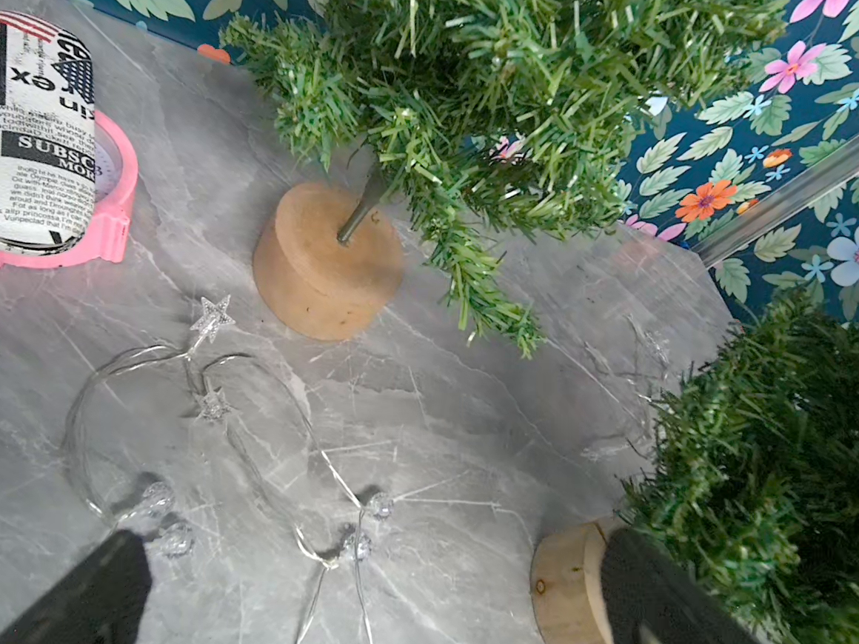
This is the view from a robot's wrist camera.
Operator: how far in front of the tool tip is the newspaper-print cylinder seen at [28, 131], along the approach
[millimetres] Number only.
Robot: 202
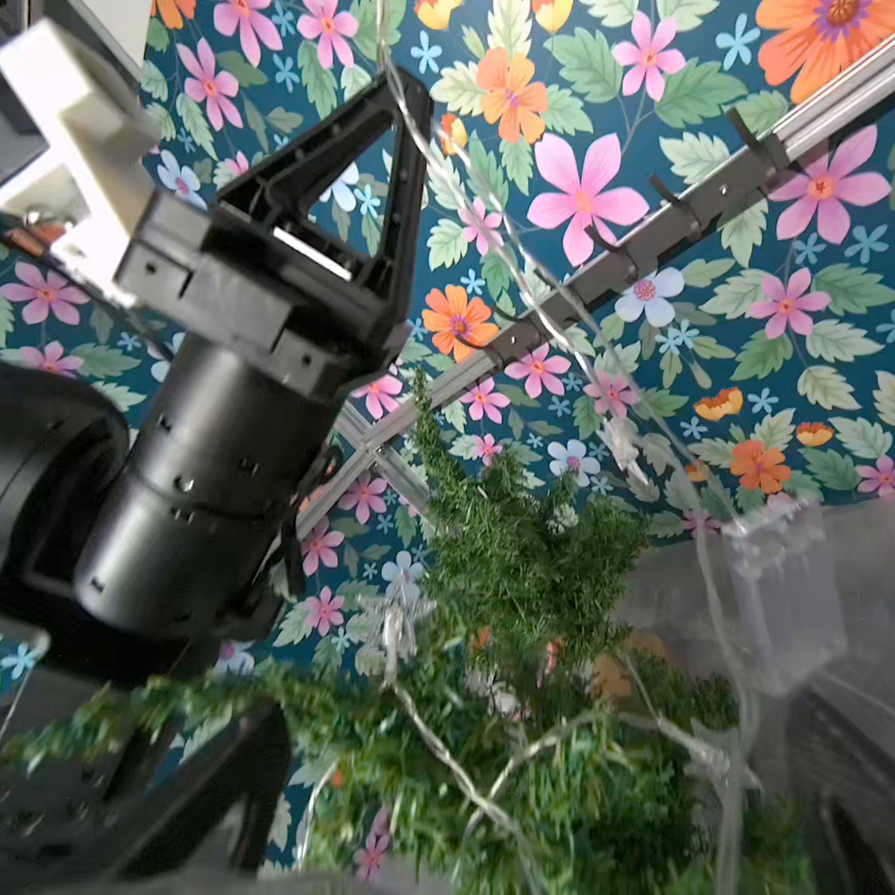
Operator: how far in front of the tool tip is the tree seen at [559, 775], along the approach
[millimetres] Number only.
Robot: 54
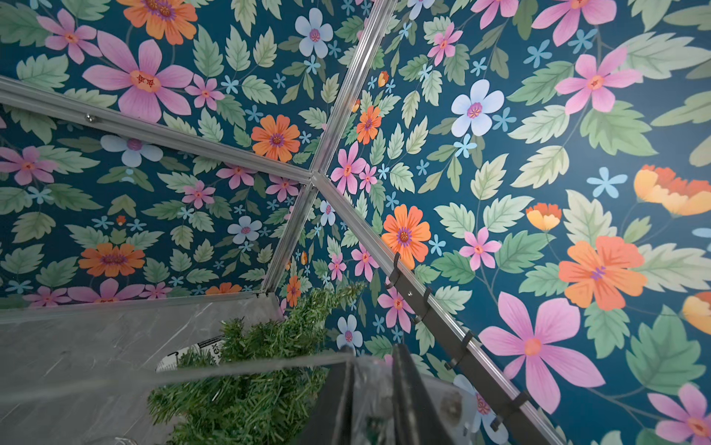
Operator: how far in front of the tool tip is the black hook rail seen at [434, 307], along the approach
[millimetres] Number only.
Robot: 236
